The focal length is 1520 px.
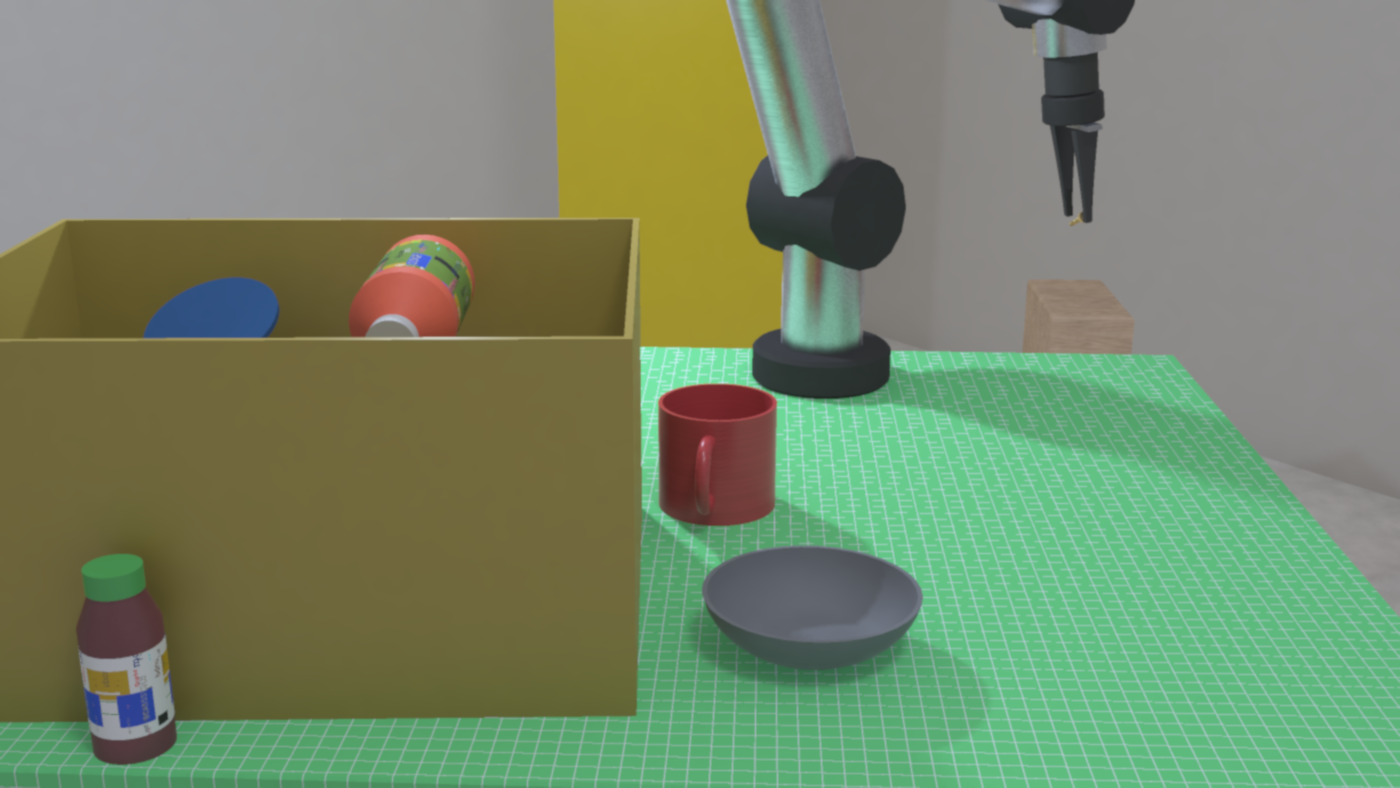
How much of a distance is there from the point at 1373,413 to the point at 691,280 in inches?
55.50

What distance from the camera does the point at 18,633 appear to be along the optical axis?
827mm

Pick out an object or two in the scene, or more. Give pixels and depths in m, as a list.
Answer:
- bowl [812,605]: 0.969 m

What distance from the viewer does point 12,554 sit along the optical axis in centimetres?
81.2

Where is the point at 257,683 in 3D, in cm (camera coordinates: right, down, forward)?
(-24.4, 16.0, 84.0)

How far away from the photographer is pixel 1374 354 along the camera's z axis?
3.037 m

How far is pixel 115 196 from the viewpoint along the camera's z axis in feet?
10.347

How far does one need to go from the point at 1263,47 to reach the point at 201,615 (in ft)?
9.186

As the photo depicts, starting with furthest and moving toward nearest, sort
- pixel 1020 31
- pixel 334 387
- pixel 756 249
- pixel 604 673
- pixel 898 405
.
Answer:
pixel 1020 31, pixel 756 249, pixel 898 405, pixel 604 673, pixel 334 387

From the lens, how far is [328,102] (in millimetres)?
3391

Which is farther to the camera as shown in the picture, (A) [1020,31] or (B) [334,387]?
(A) [1020,31]

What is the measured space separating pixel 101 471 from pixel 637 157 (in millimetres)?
2038

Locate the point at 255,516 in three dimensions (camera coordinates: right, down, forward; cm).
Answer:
(-23.6, 6.5, 80.9)

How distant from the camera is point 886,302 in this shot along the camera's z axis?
4.108m

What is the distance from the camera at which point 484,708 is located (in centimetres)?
84.9

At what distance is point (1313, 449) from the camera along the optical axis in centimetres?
318.4

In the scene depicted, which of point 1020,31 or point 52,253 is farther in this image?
point 1020,31

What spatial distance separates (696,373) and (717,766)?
2.239 ft
